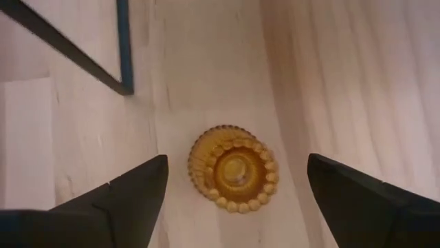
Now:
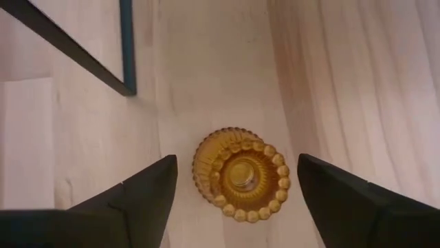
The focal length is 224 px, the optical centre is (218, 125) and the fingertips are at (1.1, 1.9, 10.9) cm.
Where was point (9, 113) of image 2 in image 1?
[10, 113]
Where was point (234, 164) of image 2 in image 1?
[227, 160]
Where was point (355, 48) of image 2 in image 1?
[343, 48]
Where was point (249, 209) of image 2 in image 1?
[241, 201]
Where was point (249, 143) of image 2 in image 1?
[240, 141]
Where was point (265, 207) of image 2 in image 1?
[254, 199]
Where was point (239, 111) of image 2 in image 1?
[233, 110]
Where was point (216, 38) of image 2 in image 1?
[210, 39]
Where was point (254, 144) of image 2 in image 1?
[244, 141]
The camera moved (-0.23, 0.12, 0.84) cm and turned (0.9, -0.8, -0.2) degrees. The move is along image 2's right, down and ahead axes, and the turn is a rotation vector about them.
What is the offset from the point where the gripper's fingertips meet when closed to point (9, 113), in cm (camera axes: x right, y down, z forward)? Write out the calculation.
Match in image 1: (10, 113)
Lens distortion: small
Without the rotation = (10, 113) rotated by (-0.9, 0.8, 0.2) degrees = (16, 116)
Shift in x = 16 - 9 = 7 px, too small to triangulate
Depth by eye: about 19.9 cm
Right of the camera = (x - centre x) * depth / focal length = (9 - 218) * 19.9 / 224 = -18.6 cm
Down from the camera = (y - centre y) * depth / focal length = (113 - 125) * 19.9 / 224 = -1.1 cm
From the fingertips = (right, down, depth) - fingertips = (-18.6, -1.1, 19.9) - (1.1, 1.9, 10.9) = (-19.7, -3.0, 9.0) cm
If I closed now, would that point be between the fingertips? no
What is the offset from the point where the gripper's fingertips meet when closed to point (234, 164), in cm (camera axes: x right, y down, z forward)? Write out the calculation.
Match in image 1: (227, 160)
Lens distortion: small
Without the rotation = (227, 160) rotated by (-0.9, 0.8, 0.2) degrees = (230, 164)
Shift in x = 230 - 234 = -4 px, too small to triangulate
Depth by eye: about 10.6 cm
Right of the camera = (x - centre x) * depth / focal length = (234 - 218) * 10.6 / 224 = 0.8 cm
Down from the camera = (y - centre y) * depth / focal length = (164 - 125) * 10.6 / 224 = 1.8 cm
From the fingertips = (right, down, depth) - fingertips = (0.8, 1.8, 10.6) - (1.1, 1.9, 10.9) = (-0.3, -0.1, -0.3) cm
If I closed now, would that point be between the fingertips? yes
